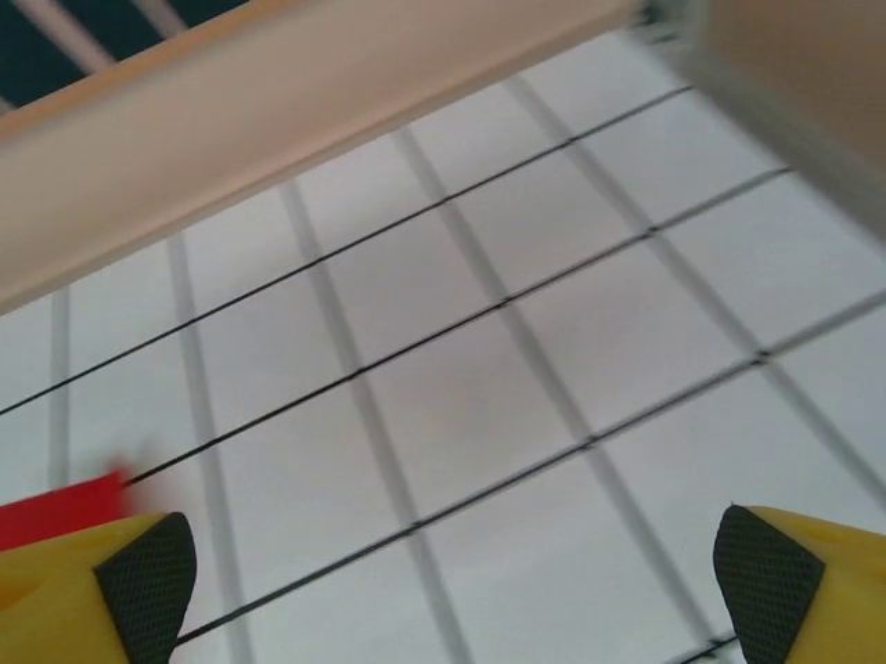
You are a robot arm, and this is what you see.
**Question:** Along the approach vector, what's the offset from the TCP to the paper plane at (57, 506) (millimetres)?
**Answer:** 172

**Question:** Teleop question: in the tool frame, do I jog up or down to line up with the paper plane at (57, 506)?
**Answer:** down

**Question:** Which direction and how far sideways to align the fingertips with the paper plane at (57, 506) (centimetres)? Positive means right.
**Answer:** -22.9

